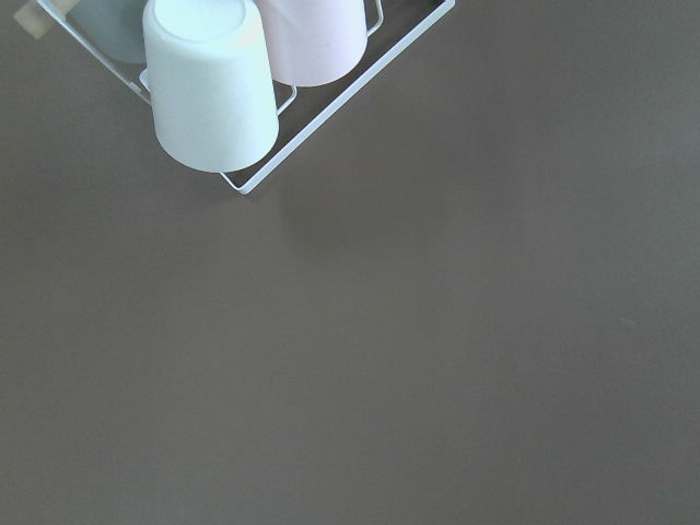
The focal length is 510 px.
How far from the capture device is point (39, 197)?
430 mm

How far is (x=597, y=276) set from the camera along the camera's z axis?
1.200 feet

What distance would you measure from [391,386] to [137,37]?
0.950 feet

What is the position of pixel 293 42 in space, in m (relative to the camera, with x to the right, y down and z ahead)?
(-0.032, -0.127, 0.288)

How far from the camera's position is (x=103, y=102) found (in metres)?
0.432

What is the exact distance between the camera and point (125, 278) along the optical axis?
0.412m

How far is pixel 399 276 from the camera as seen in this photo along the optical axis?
38.4 centimetres

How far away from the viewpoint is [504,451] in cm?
36.1

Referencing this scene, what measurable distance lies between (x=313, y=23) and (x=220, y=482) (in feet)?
1.065

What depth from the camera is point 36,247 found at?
425 mm

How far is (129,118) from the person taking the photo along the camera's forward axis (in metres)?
0.427

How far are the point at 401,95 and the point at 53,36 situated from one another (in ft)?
1.028

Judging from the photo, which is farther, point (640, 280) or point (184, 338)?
point (184, 338)

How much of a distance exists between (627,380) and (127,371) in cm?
37.4

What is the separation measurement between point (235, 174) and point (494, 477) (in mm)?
300

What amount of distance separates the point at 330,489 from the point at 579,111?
33.6 cm

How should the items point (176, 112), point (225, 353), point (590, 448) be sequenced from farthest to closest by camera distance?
point (225, 353) → point (590, 448) → point (176, 112)

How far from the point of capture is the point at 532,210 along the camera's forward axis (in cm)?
37.7

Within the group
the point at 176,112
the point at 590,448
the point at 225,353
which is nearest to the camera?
the point at 176,112

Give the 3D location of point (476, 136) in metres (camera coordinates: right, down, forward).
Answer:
(0.096, -0.099, 0.388)

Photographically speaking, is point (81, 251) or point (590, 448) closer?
point (590, 448)

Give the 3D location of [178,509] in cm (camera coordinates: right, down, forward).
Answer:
(-13.0, 18.5, 38.6)

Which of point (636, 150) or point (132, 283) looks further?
point (132, 283)
